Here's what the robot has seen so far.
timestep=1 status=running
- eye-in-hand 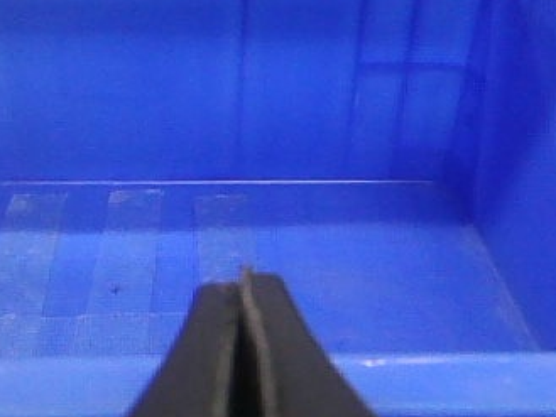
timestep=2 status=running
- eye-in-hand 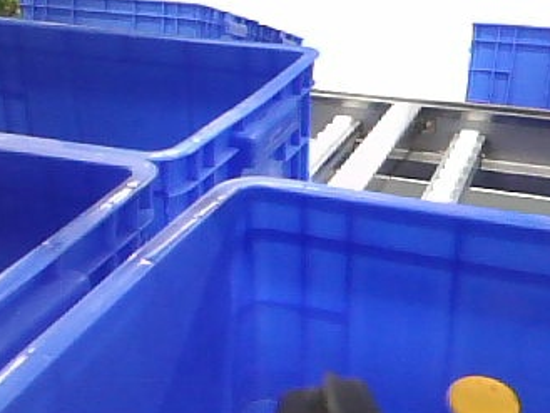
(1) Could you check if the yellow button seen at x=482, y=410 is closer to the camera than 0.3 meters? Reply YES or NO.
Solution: NO.
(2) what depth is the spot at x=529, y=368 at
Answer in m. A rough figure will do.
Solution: 0.44 meters.
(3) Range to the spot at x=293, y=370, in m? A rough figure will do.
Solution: 0.51 meters.
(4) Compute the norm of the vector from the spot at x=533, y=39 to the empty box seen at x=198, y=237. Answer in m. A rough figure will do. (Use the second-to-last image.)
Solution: 0.19 meters.
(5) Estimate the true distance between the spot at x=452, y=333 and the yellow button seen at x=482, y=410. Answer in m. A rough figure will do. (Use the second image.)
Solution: 0.06 meters.
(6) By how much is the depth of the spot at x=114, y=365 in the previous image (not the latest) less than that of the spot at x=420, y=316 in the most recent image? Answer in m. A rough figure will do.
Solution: 0.31 meters.
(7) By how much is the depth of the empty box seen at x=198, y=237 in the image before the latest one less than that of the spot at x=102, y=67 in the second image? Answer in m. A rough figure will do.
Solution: 0.42 meters.
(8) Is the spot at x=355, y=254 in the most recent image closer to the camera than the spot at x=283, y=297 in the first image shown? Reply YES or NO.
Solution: NO.
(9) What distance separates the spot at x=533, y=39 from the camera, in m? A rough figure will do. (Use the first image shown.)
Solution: 0.37 meters.
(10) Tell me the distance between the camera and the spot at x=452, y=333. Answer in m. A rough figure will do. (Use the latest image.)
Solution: 0.45 meters.
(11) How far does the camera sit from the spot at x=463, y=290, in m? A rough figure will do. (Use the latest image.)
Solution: 0.44 meters.
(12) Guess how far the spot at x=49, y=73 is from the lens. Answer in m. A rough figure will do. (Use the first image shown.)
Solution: 0.41 meters.
